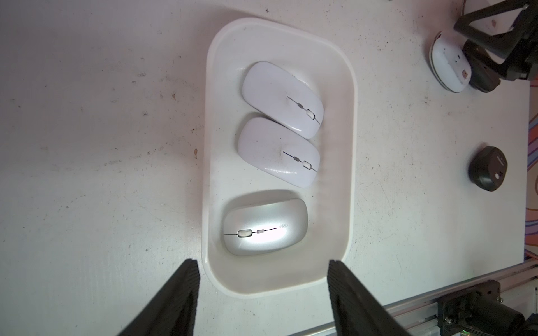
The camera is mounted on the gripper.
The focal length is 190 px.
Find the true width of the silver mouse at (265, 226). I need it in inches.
2in
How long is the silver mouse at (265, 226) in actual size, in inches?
4in
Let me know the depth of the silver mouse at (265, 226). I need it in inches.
9in
